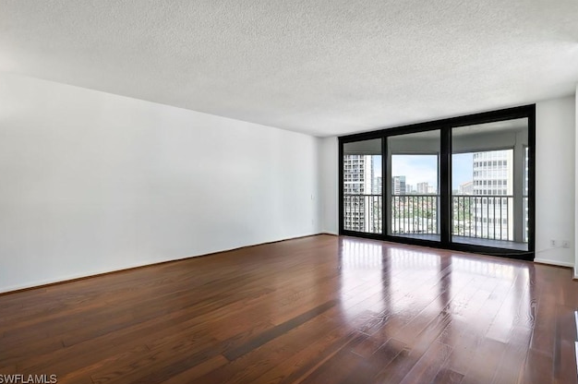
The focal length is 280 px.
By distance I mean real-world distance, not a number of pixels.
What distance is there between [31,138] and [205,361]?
3162mm

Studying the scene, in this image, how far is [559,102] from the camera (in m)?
3.81

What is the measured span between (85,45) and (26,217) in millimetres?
2017

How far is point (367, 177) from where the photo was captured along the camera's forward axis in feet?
21.5

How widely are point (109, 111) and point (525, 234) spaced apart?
290 inches

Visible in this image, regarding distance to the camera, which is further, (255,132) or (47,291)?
(255,132)

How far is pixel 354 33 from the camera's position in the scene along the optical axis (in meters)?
2.19

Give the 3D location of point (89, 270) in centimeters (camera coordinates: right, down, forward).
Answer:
(-249, 98, 343)

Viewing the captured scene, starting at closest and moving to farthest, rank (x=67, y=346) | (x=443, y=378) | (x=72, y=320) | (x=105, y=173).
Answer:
(x=443, y=378)
(x=67, y=346)
(x=72, y=320)
(x=105, y=173)

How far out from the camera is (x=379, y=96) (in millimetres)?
3691

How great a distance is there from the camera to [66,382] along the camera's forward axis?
1.56m

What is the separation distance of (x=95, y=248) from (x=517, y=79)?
17.8 feet

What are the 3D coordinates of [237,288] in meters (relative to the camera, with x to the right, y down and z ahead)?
(-0.57, 1.07, 3.04)

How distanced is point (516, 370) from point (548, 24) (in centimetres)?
243

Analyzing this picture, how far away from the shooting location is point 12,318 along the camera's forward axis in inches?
91.9

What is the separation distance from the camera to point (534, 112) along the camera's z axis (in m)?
4.03

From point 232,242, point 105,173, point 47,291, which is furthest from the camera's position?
point 232,242

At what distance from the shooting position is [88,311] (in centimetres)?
248

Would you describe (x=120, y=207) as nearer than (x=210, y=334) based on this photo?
No

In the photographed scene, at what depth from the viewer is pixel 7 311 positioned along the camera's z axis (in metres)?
2.47

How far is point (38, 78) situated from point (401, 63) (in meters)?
3.93

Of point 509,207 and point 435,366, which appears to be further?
point 509,207

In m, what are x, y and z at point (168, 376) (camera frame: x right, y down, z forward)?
(-0.70, 1.07, 1.60)
